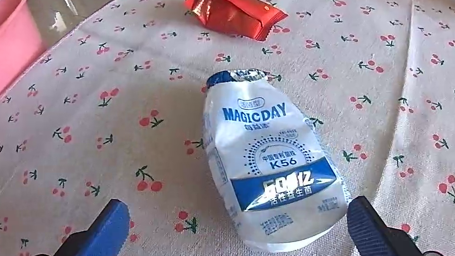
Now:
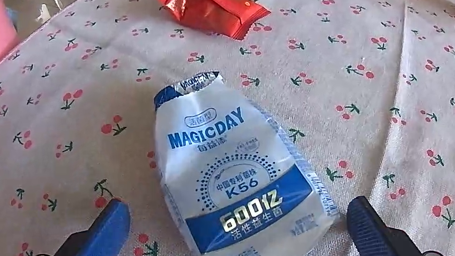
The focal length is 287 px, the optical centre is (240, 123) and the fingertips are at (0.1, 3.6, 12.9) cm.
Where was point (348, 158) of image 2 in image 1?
[361, 142]
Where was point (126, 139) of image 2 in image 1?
[164, 130]
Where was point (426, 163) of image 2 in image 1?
[432, 146]
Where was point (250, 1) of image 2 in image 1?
[269, 5]
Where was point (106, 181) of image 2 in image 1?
[147, 167]
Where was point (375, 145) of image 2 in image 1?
[385, 131]
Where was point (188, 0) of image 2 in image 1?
[212, 6]
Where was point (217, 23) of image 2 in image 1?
[240, 27]
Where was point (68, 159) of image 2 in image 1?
[108, 150]
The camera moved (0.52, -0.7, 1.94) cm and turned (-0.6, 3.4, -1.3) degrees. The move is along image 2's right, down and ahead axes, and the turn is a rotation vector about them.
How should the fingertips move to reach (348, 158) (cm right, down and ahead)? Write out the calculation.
Same point in image 1: (361, 142)
Lens distortion: small
With the camera's turn undone = (361, 142) rotated by (0.6, -3.4, 1.3) degrees = (341, 141)
Disparity in y = 141 − 158 = -17 px
Pixels from centre = 141 − 123 = 18 px
Depth = (focal length × move down − pixels from centre × move ahead) ÷ disparity = (287 × (-0.7) − 18 × 1.94) ÷ (-17) = (-200.9 − 34.92) ÷ (-17) = -235.82 ÷ (-17) = 13.9 cm
Right of the camera ≈ 5.5 cm
Down from the camera ≈ 1.8 cm
Offset = (right, down, depth) − fingertips = (5.5, 1.8, 13.9) − (0.1, 3.6, 12.9) = (5.4, -1.8, 1.0) cm
Is that point where the fingertips would close? no
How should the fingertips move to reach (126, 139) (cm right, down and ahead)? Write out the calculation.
Same point in image 1: (164, 130)
Lens distortion: too large to triangulate
Estimated depth ≈ 14.2 cm
Right of the camera ≈ -6.0 cm
Down from the camera ≈ 0.8 cm
Offset = (right, down, depth) − fingertips = (-6.0, 0.8, 14.2) − (0.1, 3.6, 12.9) = (-6.1, -2.8, 1.3) cm
Is that point where the fingertips would close? no
